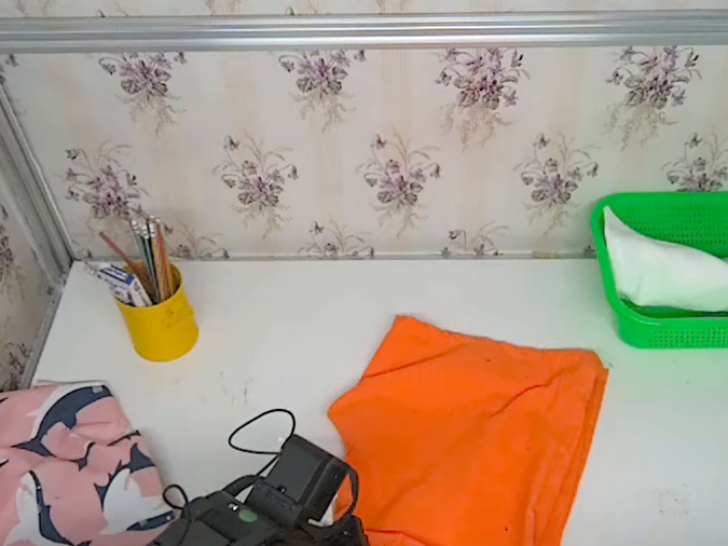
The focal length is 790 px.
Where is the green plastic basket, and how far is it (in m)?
(726, 228), 1.228 m
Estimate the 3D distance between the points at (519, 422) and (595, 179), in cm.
40.4
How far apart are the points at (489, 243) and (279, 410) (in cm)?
60.3
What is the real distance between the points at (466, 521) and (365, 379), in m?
0.249
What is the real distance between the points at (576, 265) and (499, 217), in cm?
14.7
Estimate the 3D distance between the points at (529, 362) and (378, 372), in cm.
21.2
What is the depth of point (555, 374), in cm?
106.7
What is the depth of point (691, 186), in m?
1.190
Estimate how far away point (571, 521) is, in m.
0.956
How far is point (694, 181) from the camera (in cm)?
118.9
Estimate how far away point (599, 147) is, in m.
1.136
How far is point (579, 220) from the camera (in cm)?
121.2
